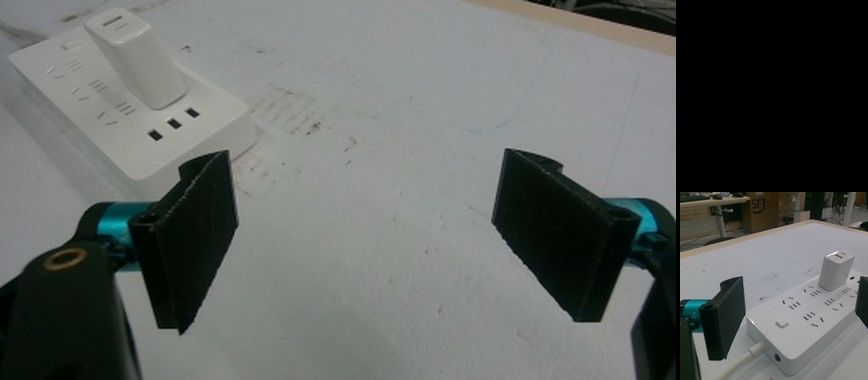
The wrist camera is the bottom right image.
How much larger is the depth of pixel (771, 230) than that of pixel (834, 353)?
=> 430mm
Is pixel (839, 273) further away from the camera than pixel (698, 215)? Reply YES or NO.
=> NO
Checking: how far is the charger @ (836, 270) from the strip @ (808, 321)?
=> 82mm
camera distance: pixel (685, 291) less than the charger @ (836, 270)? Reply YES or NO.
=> NO
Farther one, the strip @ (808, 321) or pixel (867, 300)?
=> the strip @ (808, 321)
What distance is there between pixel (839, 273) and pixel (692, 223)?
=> 1890mm
